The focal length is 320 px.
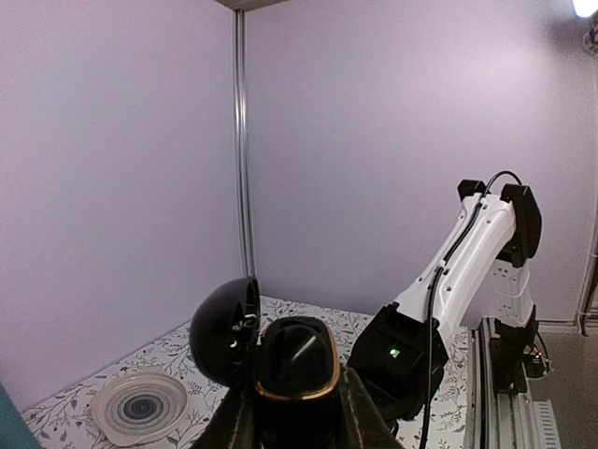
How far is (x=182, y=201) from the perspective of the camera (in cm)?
79.1

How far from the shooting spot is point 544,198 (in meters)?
0.613

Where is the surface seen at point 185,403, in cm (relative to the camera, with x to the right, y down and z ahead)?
(-19.9, 32.9, 48.6)

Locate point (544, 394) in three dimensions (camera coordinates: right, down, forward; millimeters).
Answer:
(466, 326, 410)

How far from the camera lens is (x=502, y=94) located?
0.617 m

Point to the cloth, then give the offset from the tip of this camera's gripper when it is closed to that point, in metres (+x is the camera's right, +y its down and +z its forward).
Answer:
(177, 360), offset (-0.263, 0.260, 0.538)

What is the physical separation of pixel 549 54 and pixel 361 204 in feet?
2.133

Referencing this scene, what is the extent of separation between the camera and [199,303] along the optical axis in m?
0.861

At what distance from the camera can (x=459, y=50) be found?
2.108 ft

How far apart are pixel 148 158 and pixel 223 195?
0.296 m

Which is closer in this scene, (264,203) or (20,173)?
(20,173)

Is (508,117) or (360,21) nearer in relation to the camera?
(508,117)

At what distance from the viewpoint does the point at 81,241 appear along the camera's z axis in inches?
21.31

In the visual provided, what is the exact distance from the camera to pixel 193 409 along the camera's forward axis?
0.483 metres

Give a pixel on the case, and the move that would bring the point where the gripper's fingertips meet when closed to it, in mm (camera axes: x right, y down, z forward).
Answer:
[297, 360], offset (0, -17, -19)

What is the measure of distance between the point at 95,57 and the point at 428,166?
80.7 centimetres

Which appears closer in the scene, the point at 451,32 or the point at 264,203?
the point at 451,32

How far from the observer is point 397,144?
769 mm

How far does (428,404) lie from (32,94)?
0.733m
